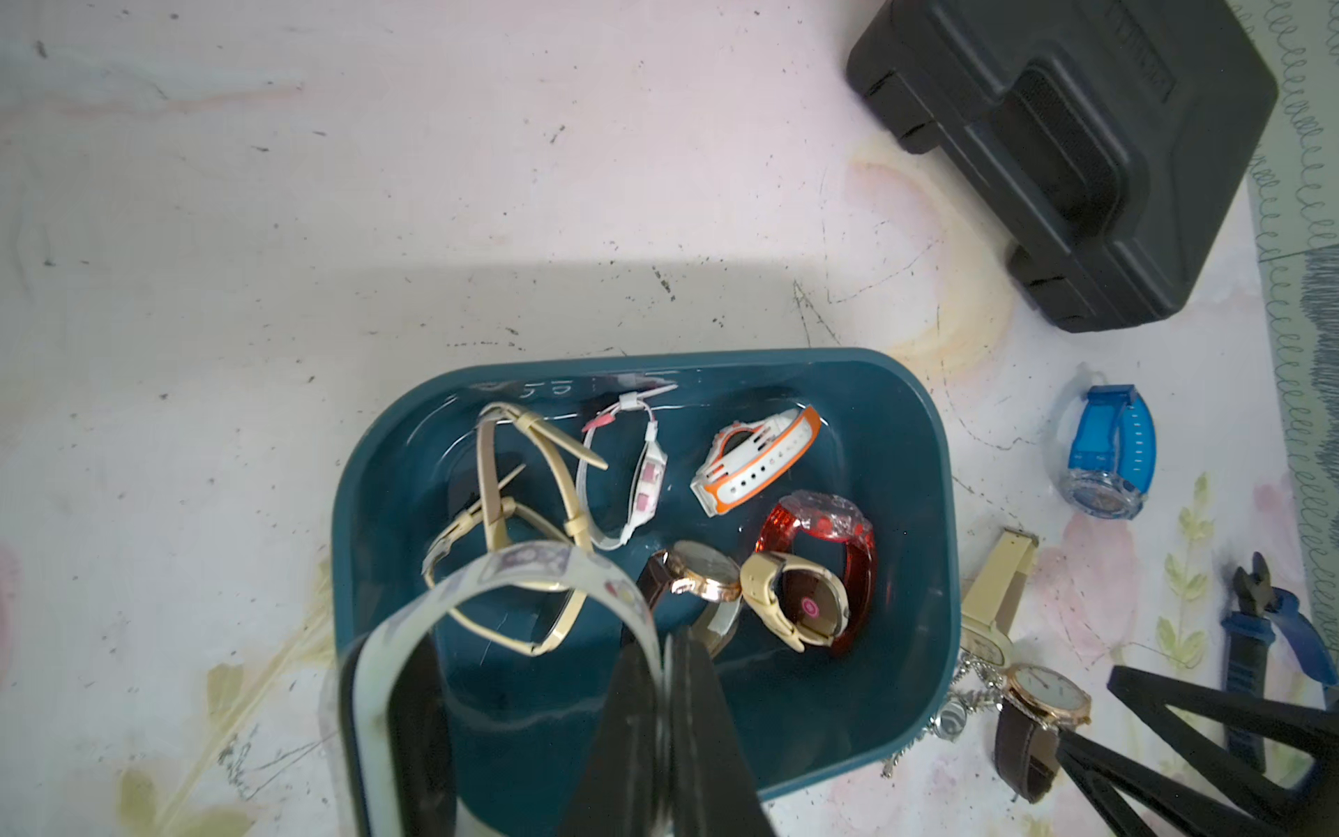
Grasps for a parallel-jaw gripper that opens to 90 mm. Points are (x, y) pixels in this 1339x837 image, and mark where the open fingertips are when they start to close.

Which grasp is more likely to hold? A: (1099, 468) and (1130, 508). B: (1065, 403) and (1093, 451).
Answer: B

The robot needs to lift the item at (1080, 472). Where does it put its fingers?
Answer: [[1084, 521], [1093, 379]]

